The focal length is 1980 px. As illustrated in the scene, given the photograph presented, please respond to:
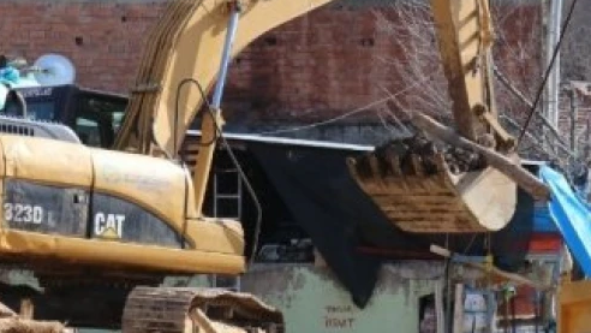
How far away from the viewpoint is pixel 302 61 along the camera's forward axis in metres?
34.1

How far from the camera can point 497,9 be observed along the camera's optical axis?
33781 millimetres

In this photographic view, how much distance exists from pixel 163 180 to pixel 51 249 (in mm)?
1446

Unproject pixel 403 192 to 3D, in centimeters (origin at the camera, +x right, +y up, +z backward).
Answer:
(107, -26, -1974)

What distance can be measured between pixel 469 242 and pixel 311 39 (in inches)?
429

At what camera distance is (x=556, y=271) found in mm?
25660

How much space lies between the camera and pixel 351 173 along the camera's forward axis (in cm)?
2096

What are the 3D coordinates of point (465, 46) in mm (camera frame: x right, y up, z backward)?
(1820, 1287, -21188)

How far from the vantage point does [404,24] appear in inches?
1316

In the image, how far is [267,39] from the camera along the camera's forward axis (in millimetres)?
34245

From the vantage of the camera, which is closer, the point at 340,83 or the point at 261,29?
the point at 261,29

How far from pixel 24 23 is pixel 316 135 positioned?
5413 mm

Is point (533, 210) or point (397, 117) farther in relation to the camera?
point (397, 117)

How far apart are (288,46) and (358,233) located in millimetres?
10014

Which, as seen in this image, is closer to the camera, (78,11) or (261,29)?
(261,29)

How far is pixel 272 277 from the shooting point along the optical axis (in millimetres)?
24797

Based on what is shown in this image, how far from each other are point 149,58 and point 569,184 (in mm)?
8219

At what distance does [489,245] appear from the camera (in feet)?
79.2

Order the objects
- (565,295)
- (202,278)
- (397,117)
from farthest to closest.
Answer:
(397,117), (202,278), (565,295)

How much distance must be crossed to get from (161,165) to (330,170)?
6.60m

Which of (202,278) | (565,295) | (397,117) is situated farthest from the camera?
(397,117)

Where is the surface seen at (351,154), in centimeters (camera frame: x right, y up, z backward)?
(69, 15, -2431)

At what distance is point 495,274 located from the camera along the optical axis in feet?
73.6
